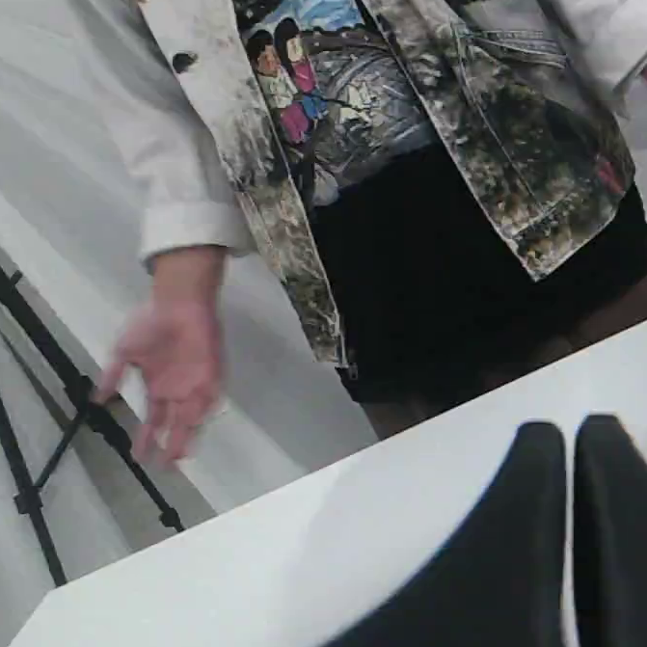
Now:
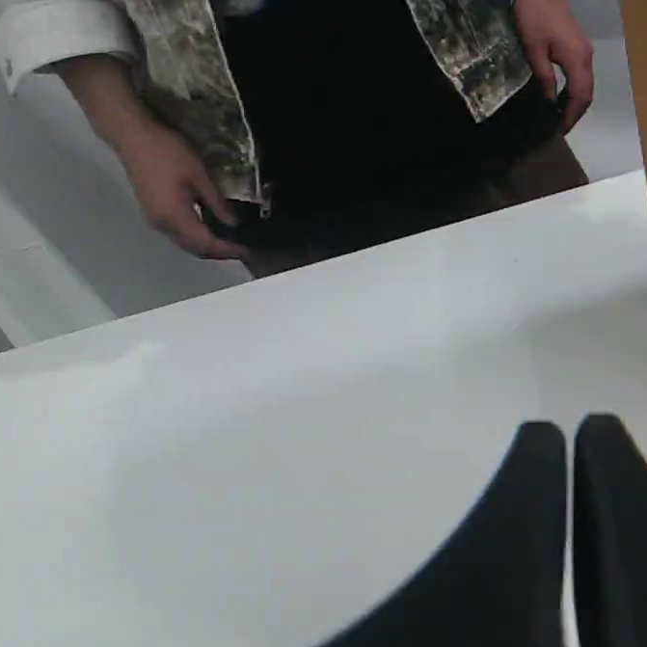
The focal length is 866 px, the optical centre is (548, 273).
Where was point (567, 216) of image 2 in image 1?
out of view
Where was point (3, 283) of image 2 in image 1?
[198, 454]
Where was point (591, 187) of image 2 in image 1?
out of view
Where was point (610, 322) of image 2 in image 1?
out of view
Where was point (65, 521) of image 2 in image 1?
out of view
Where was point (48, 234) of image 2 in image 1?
[233, 403]
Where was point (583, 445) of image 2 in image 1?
on the gripper
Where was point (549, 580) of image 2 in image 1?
on the gripper
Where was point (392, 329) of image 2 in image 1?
hidden
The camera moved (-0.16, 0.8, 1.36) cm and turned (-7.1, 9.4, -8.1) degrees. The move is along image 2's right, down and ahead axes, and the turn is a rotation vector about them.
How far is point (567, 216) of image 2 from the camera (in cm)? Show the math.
Match in image 1: out of view, so can't triangulate
Depth ~ 66.0 cm
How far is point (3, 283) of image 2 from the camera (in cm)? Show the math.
Match in image 1: (198, 454)
Lens distortion: small
Without the rotation = (198, 454) rotated by (7.1, -9.4, 8.1) degrees = (10, 290)
Shift in x = 10 - 3 = 7 px, too small to triangulate
Depth ~ 109.0 cm
